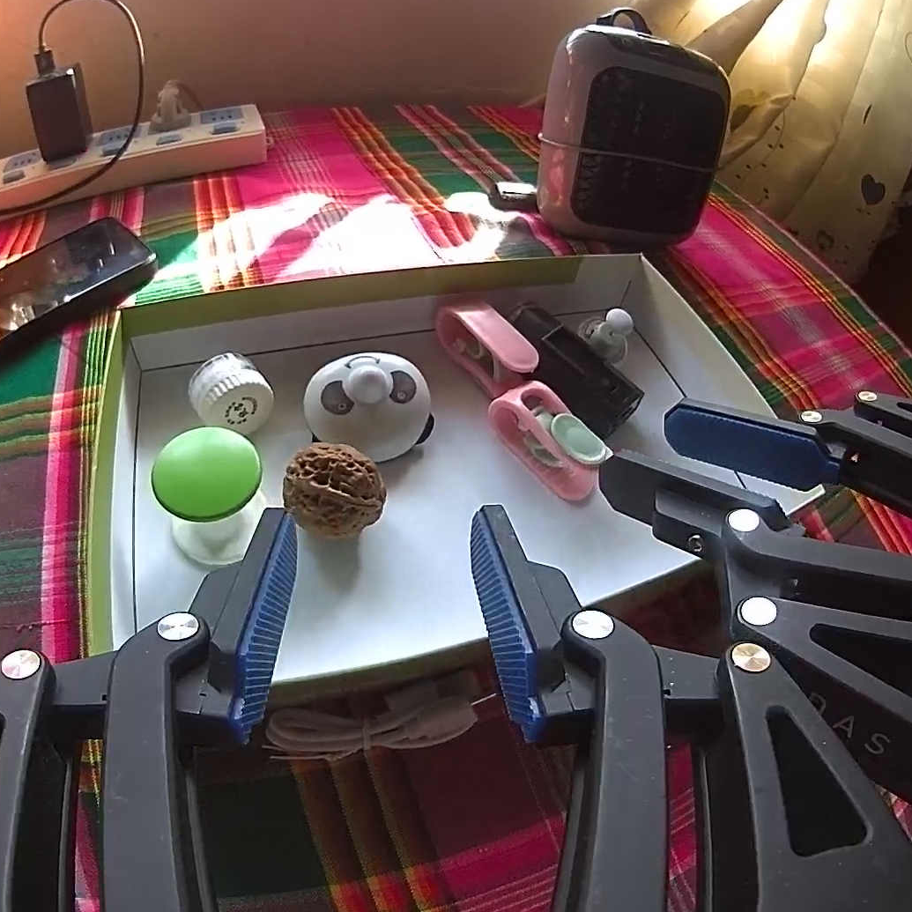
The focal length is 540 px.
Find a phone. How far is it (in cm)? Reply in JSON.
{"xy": [80, 275], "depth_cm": 25.0}
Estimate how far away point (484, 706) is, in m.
0.138
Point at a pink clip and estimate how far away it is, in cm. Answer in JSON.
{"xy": [481, 343], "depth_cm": 21.8}
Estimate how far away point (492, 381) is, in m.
0.214
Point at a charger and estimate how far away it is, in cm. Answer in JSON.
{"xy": [55, 96], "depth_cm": 29.3}
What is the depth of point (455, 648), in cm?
11.8
